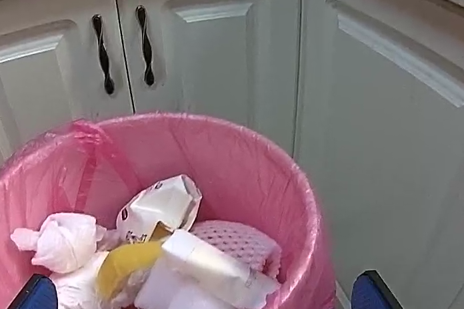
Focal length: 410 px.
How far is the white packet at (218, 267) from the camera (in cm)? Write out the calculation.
True span ≈ 2.7 cm
Edges: (206, 289), (226, 254)
Span in the image = √((226 - 206)² + (289 - 254)²) = 40 px
Distance from the camera = focal length · true span / span in the image = 410 · 2.7 / 40 = 27.7 cm
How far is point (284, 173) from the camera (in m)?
0.288
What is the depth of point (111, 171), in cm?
36.8
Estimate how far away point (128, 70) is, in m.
0.619
